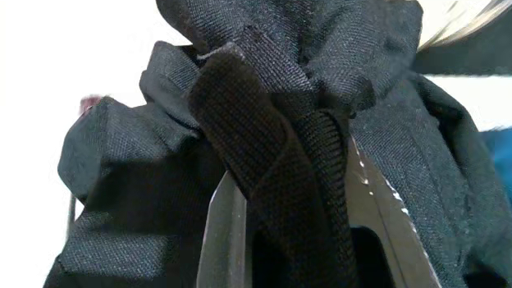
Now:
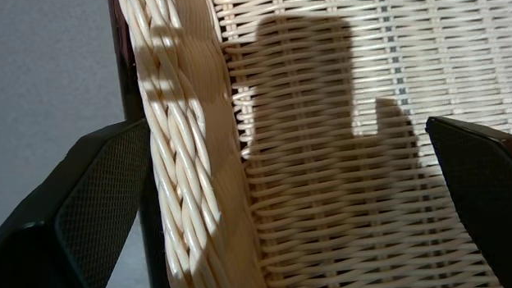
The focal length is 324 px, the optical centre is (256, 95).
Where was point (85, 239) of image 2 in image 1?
on the gripper
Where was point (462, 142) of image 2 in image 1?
on the gripper
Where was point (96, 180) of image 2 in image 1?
on the gripper
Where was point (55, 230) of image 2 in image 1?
on the gripper
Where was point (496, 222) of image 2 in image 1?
on the gripper
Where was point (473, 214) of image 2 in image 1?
on the gripper
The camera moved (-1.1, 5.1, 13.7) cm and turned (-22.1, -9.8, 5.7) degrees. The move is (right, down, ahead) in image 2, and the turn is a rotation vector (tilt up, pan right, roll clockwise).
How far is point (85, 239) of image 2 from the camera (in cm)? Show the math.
In image 1: it moves with the camera, so can't triangulate
Depth by eye ≈ 6.8 cm
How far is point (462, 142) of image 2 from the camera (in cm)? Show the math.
In image 1: it moves with the camera, so can't triangulate
Depth by eye ≈ 8.8 cm
